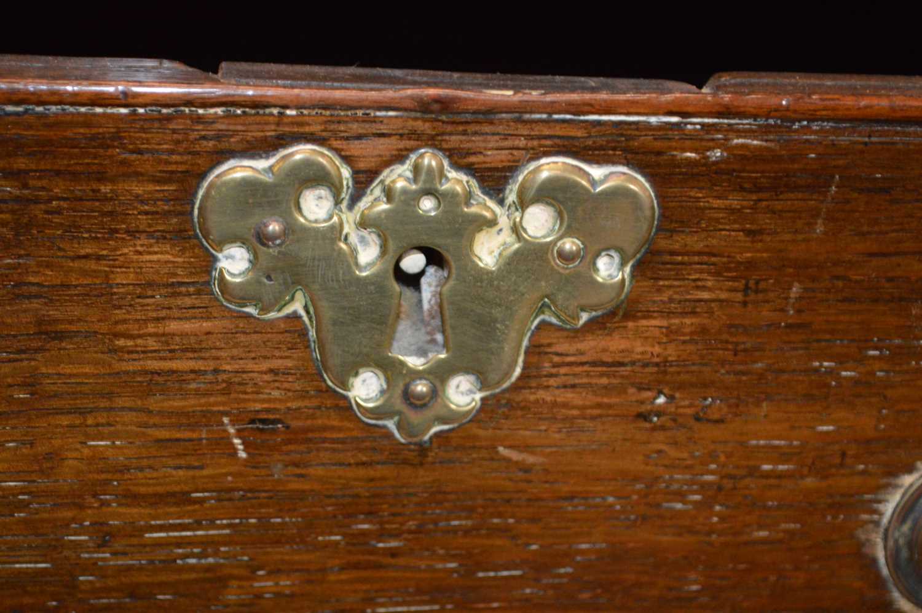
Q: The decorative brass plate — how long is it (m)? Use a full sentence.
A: The object referred to as the decorative brass plate is roughly 0.065 meters long.
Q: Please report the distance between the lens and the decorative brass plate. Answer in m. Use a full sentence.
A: The decorative brass plate appears at a camera distance of 0.227 meters.
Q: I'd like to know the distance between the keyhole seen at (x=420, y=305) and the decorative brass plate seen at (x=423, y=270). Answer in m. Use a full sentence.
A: Measured in 3D, the distance from the keyhole seen at (x=420, y=305) to the decorative brass plate seen at (x=423, y=270) is 0.006 meters.
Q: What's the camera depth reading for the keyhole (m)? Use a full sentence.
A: Relative to the camera, the keyhole sits at a depth of 0.227 meters.
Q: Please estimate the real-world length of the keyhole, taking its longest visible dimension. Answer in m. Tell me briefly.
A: Lengthwise, the keyhole comes in at around 0.019 meters.
